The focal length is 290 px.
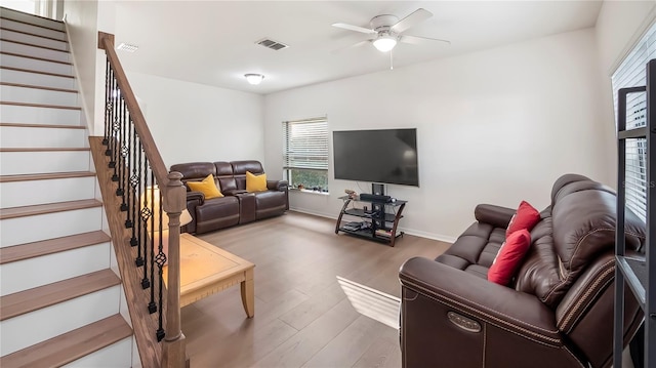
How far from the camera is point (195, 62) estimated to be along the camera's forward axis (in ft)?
14.1

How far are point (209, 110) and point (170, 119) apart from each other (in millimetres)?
790

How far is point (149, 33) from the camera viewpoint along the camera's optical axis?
3.25 m

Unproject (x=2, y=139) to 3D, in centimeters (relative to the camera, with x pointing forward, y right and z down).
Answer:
(208, -232, -31)

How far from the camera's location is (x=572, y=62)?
318 centimetres

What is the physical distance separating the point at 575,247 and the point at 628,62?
1.77 meters

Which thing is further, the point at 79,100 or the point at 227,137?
the point at 227,137

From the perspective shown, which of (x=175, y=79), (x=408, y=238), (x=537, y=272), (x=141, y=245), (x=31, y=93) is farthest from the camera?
(x=175, y=79)

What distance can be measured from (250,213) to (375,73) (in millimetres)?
3259

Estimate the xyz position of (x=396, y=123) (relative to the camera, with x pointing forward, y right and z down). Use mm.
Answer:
(4582, 1071, -951)

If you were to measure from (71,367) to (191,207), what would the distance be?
11.0 feet

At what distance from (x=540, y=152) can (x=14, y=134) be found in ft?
16.2

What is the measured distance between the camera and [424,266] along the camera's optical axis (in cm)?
151

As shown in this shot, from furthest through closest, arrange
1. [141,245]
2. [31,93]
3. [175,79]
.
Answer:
1. [175,79]
2. [31,93]
3. [141,245]

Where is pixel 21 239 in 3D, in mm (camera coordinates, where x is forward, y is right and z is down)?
(1675, -1764, 318)

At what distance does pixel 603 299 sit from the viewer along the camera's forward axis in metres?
1.03

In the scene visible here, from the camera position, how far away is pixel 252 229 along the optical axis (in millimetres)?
4953

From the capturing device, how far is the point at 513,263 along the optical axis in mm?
1561

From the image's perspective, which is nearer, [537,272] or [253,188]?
[537,272]

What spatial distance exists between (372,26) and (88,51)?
2.60 meters

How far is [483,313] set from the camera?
126 cm

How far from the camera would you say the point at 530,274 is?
1.42 meters
